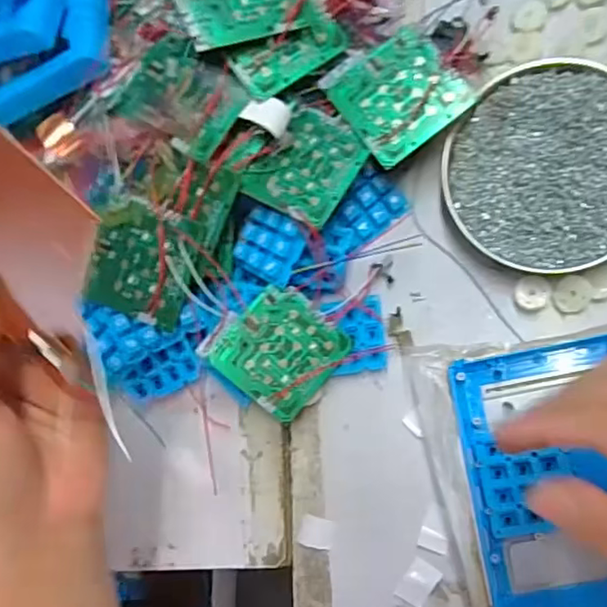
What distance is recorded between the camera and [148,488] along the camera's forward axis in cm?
42.1

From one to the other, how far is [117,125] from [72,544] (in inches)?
10.10

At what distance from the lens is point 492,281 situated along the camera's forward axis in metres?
0.395

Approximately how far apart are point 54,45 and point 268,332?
217mm

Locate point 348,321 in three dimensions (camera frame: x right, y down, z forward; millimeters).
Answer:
(35, 17, 405)

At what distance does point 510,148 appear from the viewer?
0.399 metres

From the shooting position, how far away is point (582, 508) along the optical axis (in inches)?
7.43

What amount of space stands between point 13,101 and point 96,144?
6.4 cm

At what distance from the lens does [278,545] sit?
1.237ft

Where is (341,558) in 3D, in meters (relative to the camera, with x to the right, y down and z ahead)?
(0.028, 0.175, 0.375)

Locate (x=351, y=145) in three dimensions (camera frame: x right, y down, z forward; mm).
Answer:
(36, -94, 400)

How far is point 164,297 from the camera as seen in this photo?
40.7 centimetres

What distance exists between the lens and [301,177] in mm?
395

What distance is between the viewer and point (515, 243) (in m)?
0.385

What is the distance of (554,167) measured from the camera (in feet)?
1.277
